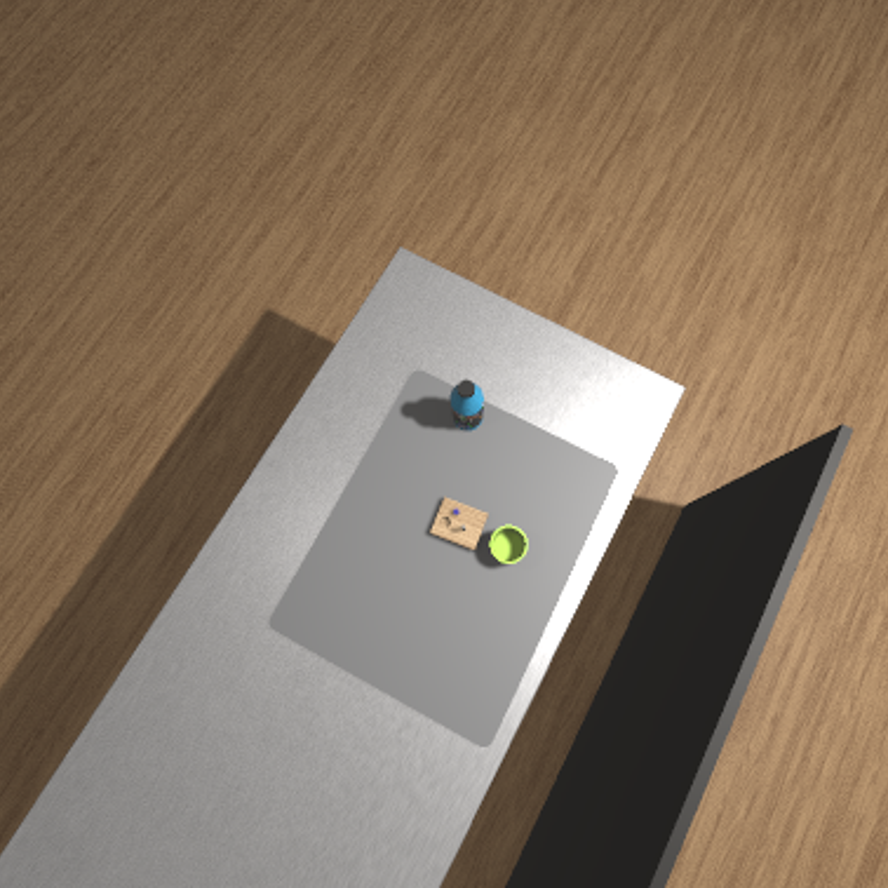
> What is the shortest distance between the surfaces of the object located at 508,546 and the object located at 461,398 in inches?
7.9
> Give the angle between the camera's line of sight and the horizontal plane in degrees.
75
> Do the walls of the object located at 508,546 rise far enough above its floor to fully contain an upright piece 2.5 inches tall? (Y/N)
N
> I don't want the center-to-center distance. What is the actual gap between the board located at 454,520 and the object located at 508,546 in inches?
0.9
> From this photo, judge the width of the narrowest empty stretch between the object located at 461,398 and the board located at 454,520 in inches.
5.4
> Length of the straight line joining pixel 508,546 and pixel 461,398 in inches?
11.4
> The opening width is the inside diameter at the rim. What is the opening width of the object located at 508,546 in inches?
2.3
